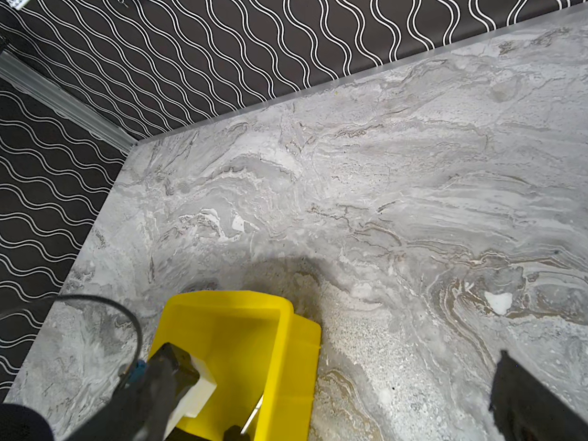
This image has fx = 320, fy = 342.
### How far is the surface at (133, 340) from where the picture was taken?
0.533 meters

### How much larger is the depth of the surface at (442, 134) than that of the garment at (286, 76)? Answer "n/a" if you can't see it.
n/a

